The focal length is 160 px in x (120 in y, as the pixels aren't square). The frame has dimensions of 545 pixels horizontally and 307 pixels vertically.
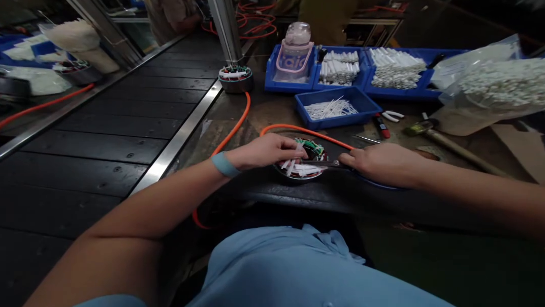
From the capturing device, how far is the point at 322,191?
1.170 feet

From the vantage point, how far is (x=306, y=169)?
0.301 m

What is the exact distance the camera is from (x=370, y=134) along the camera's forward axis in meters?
0.439

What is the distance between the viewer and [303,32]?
0.404 metres

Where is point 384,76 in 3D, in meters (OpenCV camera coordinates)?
(0.326, -0.299, 0.444)

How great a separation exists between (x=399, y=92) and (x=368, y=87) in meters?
0.097

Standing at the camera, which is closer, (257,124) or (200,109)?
(257,124)

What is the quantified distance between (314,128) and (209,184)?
326 millimetres

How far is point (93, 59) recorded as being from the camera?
59.5cm

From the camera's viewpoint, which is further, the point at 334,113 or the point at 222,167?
the point at 334,113

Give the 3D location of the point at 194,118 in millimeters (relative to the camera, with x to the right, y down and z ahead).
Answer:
(-251, -152, 497)

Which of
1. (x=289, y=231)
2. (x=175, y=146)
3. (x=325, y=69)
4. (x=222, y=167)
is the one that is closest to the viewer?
(x=222, y=167)

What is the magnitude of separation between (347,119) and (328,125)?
0.177ft

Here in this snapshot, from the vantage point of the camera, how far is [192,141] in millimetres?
442

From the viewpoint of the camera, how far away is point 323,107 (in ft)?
1.573

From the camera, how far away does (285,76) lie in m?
0.545

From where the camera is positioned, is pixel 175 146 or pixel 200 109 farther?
pixel 200 109

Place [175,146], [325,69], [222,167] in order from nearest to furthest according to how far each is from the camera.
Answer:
1. [222,167]
2. [175,146]
3. [325,69]

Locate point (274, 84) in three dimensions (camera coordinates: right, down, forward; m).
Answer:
(0.007, -0.303, 0.506)

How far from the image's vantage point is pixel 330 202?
348mm

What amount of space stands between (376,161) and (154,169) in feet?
1.558

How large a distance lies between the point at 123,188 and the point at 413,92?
85.8cm

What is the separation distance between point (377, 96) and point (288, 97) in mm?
289
